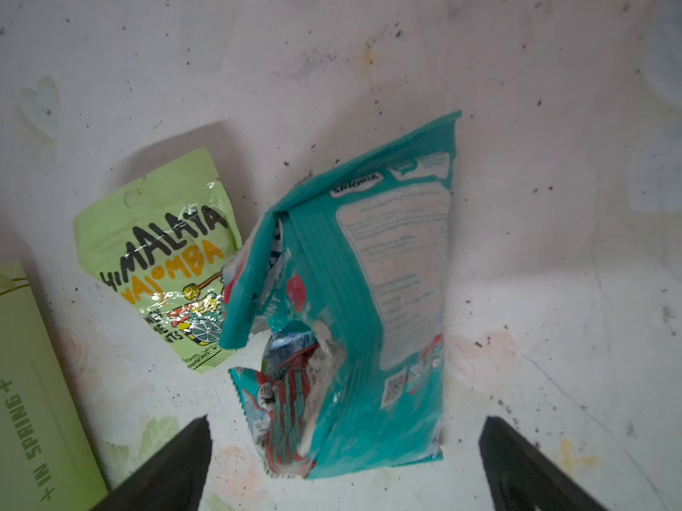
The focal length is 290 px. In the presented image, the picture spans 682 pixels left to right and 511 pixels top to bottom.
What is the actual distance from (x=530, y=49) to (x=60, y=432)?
1.118 feet

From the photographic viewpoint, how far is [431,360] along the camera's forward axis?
112 mm

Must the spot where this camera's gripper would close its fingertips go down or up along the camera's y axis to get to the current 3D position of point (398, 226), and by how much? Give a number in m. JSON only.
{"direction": "up", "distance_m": 0.064}

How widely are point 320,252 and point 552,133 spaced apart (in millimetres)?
113

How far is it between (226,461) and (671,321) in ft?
0.840

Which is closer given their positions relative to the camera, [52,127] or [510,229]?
[510,229]

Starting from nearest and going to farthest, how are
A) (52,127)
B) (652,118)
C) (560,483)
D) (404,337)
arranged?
(560,483)
(404,337)
(652,118)
(52,127)

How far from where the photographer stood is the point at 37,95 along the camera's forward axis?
0.188m

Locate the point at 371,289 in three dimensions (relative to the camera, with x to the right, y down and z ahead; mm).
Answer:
(10, 10, 89)

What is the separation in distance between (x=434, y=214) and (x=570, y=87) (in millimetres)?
78

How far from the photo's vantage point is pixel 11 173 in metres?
0.202

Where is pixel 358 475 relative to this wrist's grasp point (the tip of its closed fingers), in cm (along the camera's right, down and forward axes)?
(1.0, 7.0, 7.5)

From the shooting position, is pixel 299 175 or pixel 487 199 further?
pixel 299 175

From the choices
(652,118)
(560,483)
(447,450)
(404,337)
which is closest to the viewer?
(560,483)

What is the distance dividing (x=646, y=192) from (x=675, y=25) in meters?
0.057

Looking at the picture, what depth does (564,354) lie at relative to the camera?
13.2 cm

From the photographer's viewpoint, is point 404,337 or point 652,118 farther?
point 652,118

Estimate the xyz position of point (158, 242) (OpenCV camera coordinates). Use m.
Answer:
(-0.092, -0.006, 0.147)

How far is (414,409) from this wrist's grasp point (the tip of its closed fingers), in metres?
0.035

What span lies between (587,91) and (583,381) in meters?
0.121

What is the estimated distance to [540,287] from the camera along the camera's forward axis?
0.132 meters

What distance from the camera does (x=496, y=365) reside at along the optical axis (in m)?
0.140

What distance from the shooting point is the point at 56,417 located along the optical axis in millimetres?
194

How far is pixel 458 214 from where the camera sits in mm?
137

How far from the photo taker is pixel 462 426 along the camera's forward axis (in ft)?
0.486

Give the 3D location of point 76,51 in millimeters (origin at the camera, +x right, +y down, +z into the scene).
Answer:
(-155, -112, 177)

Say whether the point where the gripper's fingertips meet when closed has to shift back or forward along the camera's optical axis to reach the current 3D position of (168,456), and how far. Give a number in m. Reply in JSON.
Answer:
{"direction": "back", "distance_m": 0.020}
